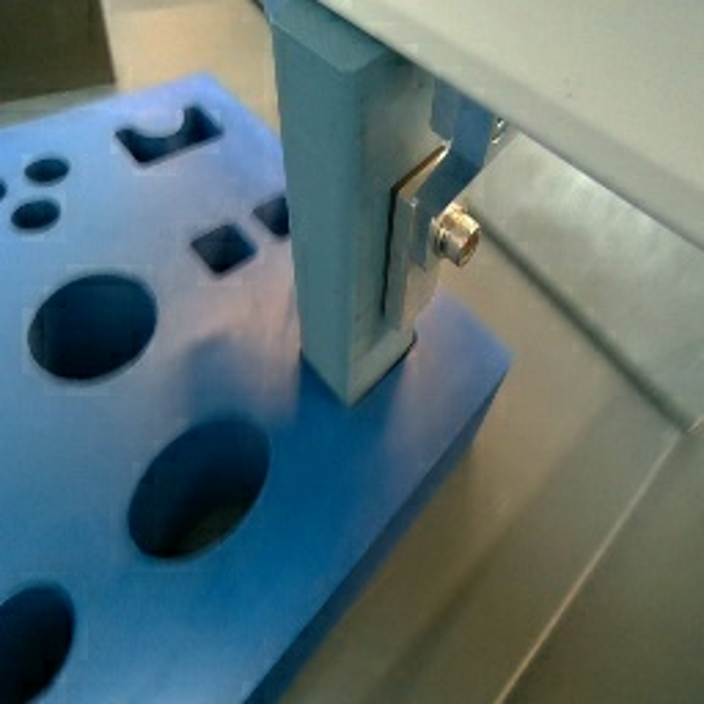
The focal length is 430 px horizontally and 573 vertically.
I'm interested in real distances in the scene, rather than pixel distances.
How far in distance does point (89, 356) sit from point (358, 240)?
136 millimetres

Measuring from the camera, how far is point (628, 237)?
0.867 ft

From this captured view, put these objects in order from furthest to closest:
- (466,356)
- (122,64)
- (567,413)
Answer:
(122,64) → (567,413) → (466,356)

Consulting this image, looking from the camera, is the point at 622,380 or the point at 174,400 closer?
the point at 174,400

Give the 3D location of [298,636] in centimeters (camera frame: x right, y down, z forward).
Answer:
(-1.2, 5.7, 11.6)

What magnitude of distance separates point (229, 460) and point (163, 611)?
0.052 m

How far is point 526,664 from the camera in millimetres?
166

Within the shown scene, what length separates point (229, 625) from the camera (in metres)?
0.113

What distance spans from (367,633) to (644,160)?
148 millimetres

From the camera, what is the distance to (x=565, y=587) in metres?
0.184

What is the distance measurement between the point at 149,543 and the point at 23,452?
0.043 m

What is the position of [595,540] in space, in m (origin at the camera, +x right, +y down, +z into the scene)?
(0.117, 0.065, 0.198)

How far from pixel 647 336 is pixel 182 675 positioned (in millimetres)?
271

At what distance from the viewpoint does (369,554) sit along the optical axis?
0.137 meters

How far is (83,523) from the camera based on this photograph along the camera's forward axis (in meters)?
0.120

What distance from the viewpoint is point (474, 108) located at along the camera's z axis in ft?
0.316

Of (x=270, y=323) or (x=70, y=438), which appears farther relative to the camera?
(x=270, y=323)

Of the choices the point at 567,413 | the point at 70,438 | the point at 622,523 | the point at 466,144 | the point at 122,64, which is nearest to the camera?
the point at 466,144

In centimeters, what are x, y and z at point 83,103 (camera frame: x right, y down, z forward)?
(-19.8, -14.4, 32.5)

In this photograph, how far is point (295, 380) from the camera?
0.157 meters

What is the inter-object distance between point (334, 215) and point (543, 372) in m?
0.185

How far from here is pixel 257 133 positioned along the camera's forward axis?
24.1 centimetres
